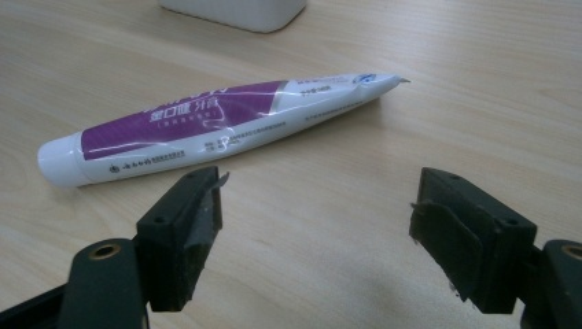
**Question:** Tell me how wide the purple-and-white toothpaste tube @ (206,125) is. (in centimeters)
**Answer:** About 3.6 centimeters

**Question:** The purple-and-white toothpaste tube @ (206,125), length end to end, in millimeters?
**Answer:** About 188 millimeters

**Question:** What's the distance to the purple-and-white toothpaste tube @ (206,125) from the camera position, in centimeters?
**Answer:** About 15.9 centimeters

